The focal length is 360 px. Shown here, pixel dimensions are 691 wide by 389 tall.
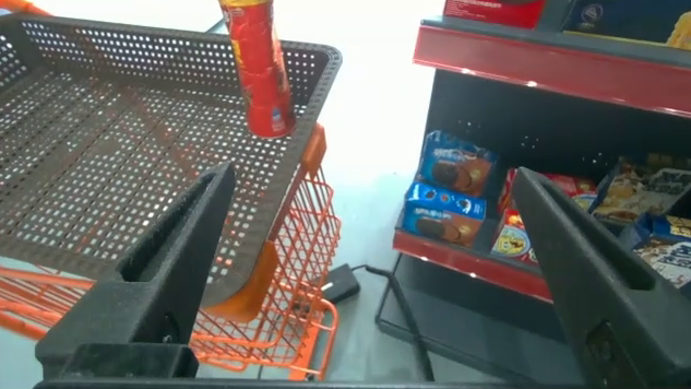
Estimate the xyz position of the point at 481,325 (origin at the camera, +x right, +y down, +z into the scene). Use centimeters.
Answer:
(35.0, 33.4, 91.9)

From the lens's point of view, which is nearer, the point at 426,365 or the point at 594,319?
the point at 594,319

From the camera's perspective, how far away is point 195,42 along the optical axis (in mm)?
486

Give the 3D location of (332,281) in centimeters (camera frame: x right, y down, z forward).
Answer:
(-3.7, 25.0, 103.8)

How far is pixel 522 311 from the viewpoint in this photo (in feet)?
3.078

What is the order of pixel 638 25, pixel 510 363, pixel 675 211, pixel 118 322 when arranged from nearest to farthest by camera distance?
pixel 118 322, pixel 638 25, pixel 675 211, pixel 510 363

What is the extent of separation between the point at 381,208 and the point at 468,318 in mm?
453

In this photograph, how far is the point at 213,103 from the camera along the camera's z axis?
19.98 inches

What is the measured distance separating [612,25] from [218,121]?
1.455 feet

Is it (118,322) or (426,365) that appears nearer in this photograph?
(118,322)

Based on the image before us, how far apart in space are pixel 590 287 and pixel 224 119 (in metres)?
0.470

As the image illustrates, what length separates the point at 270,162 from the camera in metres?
0.428

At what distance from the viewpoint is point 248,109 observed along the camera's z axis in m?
0.430

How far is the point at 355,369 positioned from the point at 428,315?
233 mm

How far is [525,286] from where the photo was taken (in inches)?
24.52

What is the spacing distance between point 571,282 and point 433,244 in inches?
21.95

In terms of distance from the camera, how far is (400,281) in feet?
3.245

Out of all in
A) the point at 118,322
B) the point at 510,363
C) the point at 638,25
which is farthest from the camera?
the point at 510,363

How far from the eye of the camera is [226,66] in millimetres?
494

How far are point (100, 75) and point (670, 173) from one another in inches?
34.34

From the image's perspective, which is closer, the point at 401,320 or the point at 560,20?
the point at 560,20

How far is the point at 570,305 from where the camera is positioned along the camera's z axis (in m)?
0.097

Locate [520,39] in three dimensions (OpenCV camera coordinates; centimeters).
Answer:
(17.0, -15.0, 35.1)
